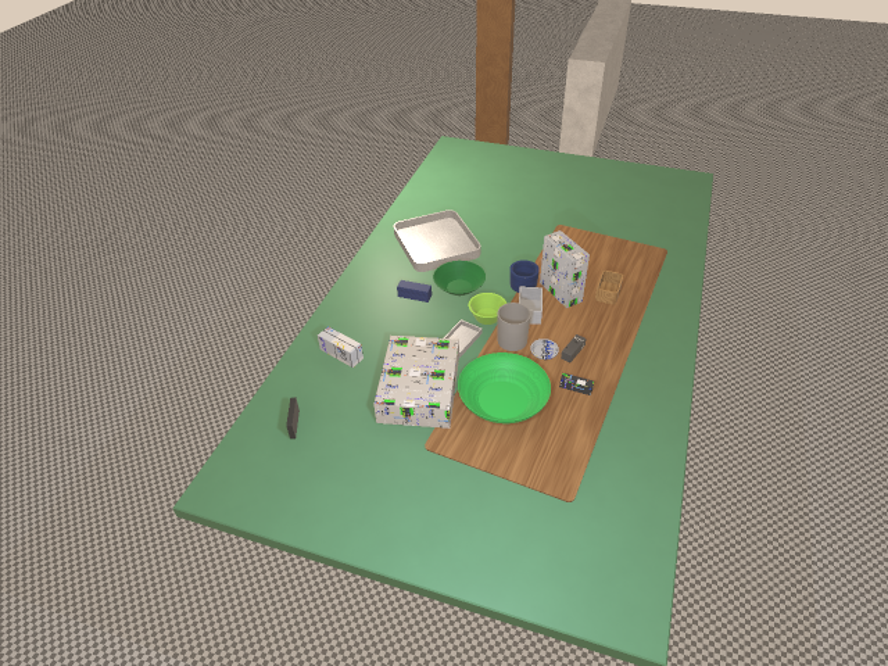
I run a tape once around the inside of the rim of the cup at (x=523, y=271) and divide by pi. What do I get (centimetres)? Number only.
4.9

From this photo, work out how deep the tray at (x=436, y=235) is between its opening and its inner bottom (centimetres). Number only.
2.0

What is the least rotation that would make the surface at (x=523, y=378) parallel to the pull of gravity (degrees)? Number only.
52

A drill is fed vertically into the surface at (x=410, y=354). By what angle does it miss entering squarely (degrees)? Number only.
0

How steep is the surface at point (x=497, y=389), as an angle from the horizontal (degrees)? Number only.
1

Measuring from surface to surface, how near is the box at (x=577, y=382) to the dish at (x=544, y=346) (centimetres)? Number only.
5.1

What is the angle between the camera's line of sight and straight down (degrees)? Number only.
47

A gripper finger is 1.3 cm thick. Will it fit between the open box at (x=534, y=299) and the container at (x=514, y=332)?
yes

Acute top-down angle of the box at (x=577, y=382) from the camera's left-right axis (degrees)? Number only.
22

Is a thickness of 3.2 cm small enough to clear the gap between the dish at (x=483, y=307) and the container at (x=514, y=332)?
no

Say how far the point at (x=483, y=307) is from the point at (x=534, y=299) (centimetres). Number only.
10.6

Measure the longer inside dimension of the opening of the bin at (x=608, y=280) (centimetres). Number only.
6.0

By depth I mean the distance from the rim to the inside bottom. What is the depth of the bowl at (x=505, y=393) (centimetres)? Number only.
3.6

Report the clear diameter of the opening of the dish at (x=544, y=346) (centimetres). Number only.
4.6

